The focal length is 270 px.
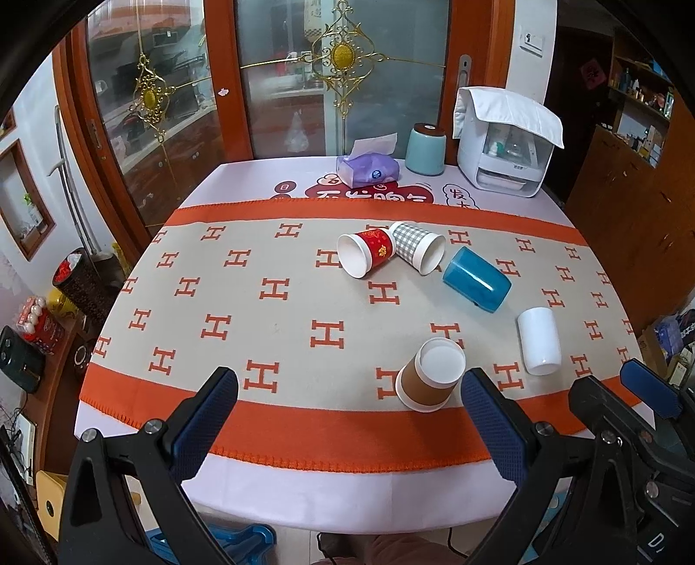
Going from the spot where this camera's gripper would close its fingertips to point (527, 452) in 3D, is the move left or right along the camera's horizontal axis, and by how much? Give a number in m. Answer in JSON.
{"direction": "right", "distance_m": 0.054}

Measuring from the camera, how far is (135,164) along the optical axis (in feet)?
2.743

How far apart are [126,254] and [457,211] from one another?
4.830 feet

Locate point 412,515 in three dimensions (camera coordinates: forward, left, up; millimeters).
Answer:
(217, -75, -247)

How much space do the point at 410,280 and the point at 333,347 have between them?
170 mm

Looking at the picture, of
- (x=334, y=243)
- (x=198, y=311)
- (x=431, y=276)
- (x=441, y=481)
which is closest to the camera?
(x=441, y=481)

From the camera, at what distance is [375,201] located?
1.871 ft

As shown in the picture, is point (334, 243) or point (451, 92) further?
point (451, 92)

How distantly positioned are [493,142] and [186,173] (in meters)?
1.171

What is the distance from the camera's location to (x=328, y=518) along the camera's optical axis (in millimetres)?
217

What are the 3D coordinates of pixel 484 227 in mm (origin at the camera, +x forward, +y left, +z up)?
(525, -308, 150)

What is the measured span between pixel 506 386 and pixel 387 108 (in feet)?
2.525

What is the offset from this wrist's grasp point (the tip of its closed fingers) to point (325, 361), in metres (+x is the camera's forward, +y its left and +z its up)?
(0.210, 0.026, -0.052)

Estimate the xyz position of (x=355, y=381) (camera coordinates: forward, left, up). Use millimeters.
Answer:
(323, -11, -108)

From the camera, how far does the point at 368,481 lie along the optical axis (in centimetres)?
24.6

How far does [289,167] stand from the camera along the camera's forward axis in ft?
2.278

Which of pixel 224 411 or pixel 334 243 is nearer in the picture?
pixel 224 411

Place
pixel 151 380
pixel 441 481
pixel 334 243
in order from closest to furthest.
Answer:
pixel 441 481 < pixel 151 380 < pixel 334 243

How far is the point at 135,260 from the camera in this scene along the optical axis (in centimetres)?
106.6

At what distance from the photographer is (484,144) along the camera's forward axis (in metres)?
0.525

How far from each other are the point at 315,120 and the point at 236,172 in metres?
0.287

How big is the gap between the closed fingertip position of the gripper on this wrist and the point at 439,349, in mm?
165

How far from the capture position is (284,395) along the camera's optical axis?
310 millimetres

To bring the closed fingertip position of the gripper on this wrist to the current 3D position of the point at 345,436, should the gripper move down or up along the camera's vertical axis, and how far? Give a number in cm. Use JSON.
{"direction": "down", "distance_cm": 12.8}

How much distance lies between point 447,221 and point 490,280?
21.7cm

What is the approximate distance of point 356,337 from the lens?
1.190 ft

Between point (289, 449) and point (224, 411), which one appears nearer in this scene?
point (224, 411)
